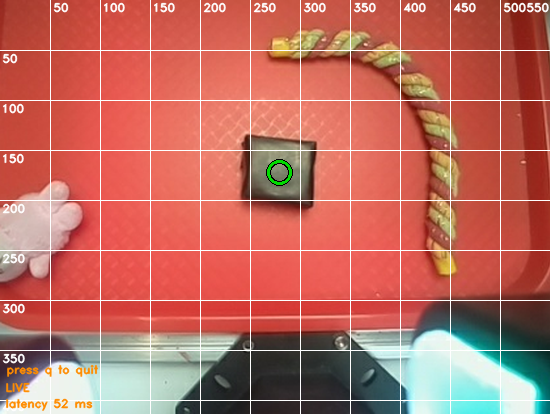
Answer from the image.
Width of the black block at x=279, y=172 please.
I'd say 1.7 inches.
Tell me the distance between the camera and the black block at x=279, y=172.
Close to 10.6 inches.
